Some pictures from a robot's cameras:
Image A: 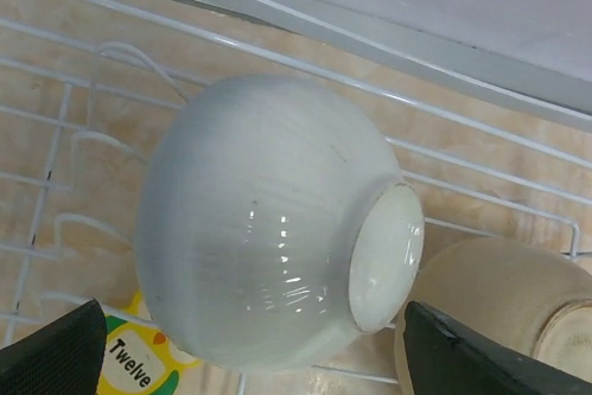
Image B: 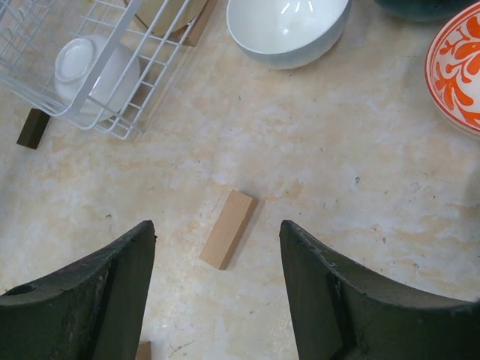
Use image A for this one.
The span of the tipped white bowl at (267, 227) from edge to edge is 101 millimetres.
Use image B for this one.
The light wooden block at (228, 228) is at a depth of 310 millimetres.
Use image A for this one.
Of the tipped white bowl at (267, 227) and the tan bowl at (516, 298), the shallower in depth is the tipped white bowl.
